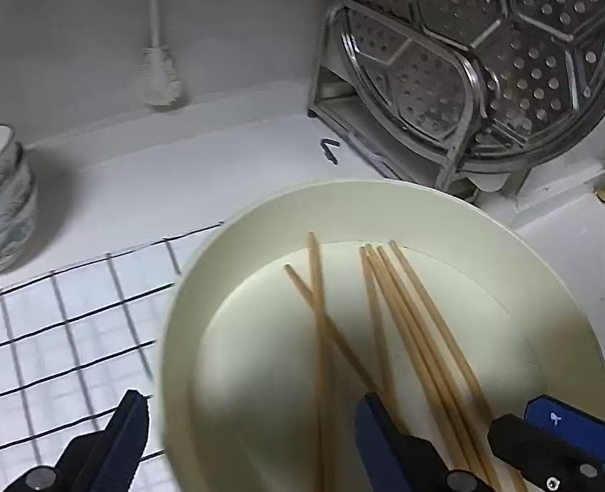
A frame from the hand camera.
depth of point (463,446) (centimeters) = 23.0
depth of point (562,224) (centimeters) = 46.3
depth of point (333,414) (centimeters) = 23.8
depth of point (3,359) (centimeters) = 23.9
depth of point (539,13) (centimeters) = 24.8
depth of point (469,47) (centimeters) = 31.3
